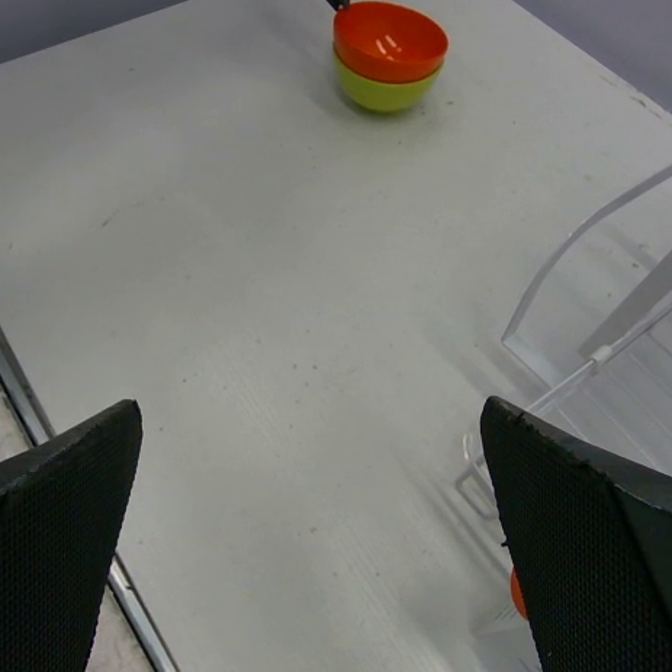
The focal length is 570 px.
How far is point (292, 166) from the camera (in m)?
0.552
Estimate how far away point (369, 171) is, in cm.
55.4
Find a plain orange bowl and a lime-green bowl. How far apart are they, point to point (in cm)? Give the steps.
Plain orange bowl: pixel (386, 41), depth: about 57.9 cm
Lime-green bowl: pixel (380, 97), depth: about 55.4 cm
Gap in the image plane: about 6.9 cm
Depth gap = 57.9 - 55.4 = 2.5 cm
Distance = sqrt(gap in the image plane^2 + depth gap^2) = sqrt(6.9^2 + 2.5^2) = 7.3 cm
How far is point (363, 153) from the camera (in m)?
0.566
